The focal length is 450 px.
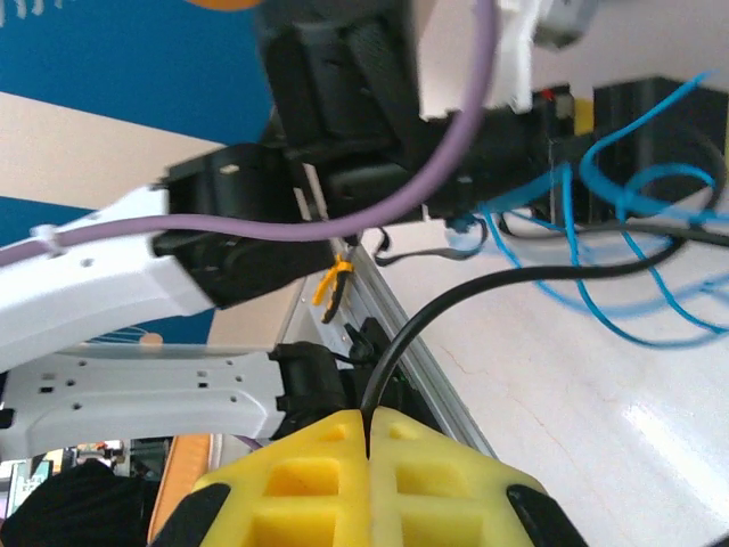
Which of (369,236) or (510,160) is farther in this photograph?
(369,236)

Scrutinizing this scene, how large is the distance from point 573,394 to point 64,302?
12.53 inches

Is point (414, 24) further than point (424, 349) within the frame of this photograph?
No

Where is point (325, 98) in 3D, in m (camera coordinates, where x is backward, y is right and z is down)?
(-0.189, -0.016, -0.074)

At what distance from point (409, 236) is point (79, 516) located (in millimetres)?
2293

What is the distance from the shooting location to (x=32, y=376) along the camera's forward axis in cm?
30.4

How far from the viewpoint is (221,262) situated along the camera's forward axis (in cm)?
22.1

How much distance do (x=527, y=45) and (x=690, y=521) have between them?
266 millimetres

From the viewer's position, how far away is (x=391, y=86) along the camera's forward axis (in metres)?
0.184

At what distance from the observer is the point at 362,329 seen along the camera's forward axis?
547mm

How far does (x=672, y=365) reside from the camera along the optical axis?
25.8 centimetres

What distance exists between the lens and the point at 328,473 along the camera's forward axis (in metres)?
0.072

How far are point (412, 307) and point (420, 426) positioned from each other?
39.9cm

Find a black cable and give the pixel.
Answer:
(498, 278)

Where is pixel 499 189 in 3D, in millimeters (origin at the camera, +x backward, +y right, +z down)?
(-226, 69, -42)

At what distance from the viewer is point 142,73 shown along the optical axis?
19.40 inches

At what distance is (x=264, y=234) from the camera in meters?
0.197

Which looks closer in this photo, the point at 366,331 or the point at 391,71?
the point at 391,71
